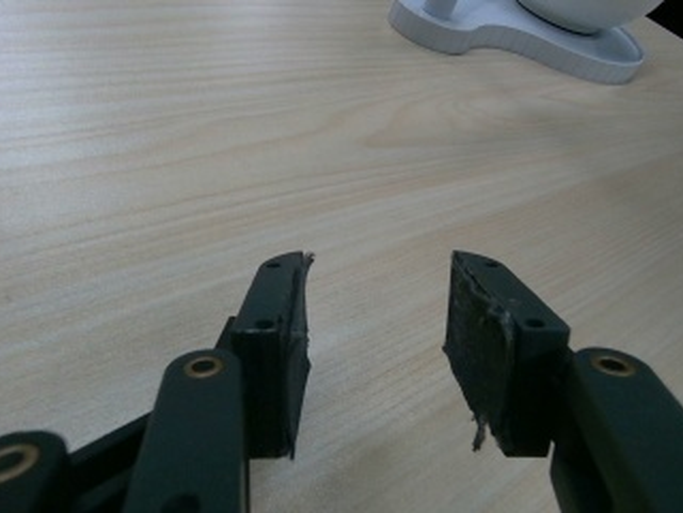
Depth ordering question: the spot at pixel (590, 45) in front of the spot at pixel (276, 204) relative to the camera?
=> no
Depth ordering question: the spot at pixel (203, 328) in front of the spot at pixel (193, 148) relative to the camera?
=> yes
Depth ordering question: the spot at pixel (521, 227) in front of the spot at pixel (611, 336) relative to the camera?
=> no
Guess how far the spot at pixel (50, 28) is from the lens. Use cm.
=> 19.5 centimetres
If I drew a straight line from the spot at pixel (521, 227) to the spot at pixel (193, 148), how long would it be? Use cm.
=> 14.1 centimetres
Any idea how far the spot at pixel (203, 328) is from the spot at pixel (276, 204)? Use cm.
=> 5.7 centimetres
